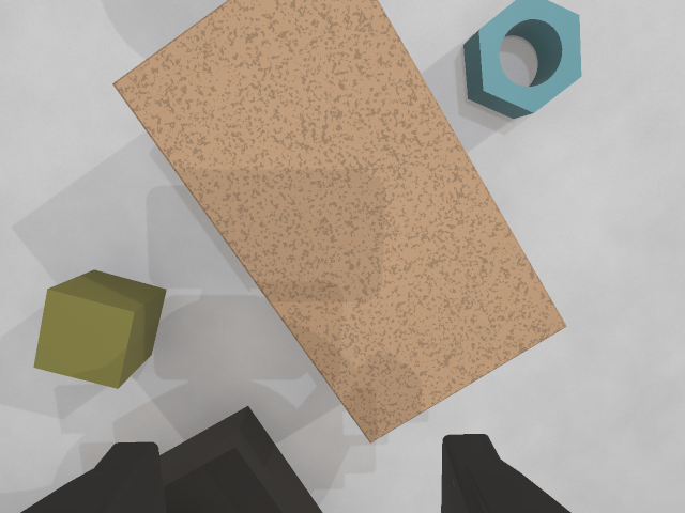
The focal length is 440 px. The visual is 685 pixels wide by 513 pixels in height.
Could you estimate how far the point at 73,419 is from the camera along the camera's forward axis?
0.216m

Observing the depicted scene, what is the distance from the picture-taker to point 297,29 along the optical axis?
0.132 metres

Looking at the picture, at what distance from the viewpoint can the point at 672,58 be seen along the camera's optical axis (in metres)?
0.189

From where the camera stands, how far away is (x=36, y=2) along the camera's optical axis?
7.09 inches

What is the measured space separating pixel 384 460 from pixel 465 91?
0.181m

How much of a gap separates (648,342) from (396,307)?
0.148 metres

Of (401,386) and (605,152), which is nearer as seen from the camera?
(401,386)

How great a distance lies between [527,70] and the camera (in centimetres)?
18.9

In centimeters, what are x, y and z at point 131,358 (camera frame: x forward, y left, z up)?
(18.2, 8.8, -4.2)

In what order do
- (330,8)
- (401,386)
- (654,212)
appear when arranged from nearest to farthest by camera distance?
(330,8), (401,386), (654,212)

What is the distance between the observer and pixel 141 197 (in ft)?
0.643

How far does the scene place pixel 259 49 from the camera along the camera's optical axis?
0.435 ft

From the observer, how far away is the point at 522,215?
0.660 ft

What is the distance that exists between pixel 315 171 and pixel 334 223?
0.059 feet

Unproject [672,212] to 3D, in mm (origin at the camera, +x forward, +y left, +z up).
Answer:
(202, -152, 20)

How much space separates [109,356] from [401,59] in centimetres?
15.4

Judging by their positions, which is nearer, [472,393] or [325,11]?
[325,11]
